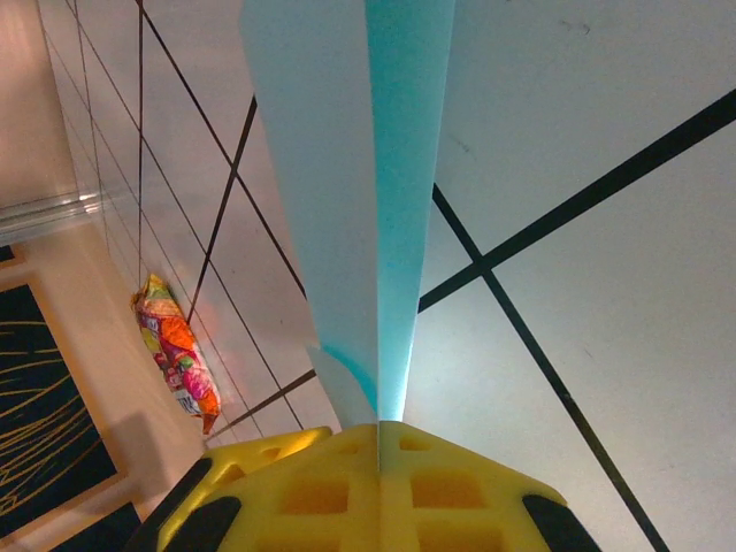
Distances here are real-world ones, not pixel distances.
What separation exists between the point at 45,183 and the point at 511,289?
0.74 m

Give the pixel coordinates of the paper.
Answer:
[368, 207]

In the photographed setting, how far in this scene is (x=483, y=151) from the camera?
0.10 meters

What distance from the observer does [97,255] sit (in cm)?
71.6

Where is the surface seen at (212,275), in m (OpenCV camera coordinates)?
(-0.104, -0.004, 0.304)

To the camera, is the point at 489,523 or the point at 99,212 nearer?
the point at 489,523

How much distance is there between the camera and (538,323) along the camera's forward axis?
4.37 inches

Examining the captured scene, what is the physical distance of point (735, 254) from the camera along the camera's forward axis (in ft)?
0.24

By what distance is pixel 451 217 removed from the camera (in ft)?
0.39

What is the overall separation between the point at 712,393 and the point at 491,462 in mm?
48

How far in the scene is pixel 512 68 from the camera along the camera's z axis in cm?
9.2

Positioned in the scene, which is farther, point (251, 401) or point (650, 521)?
point (251, 401)

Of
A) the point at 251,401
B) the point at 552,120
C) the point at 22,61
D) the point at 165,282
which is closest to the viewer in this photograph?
the point at 552,120

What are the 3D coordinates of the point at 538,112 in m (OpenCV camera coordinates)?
(0.034, -0.034, 0.091)

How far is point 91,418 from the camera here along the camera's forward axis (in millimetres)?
638

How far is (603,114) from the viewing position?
82 millimetres

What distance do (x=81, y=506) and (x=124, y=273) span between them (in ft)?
1.03

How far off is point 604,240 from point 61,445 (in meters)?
0.74
